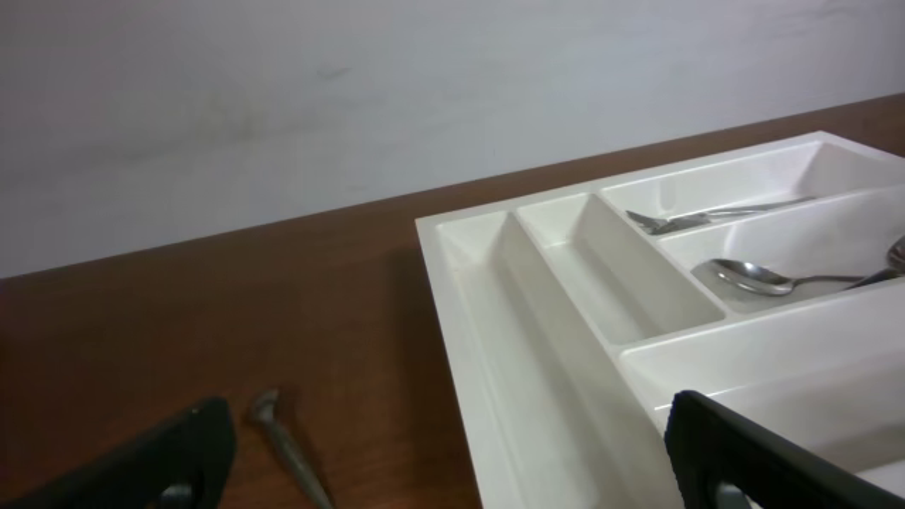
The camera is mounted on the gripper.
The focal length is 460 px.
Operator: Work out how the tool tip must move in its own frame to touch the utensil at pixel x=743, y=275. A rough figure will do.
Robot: Right: 23 centimeters, down: 10 centimeters, forward: 25 centimeters
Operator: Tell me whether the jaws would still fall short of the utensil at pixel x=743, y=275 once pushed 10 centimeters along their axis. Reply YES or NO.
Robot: YES
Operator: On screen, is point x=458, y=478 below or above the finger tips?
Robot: Below
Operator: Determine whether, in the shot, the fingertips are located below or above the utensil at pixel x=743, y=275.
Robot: Below
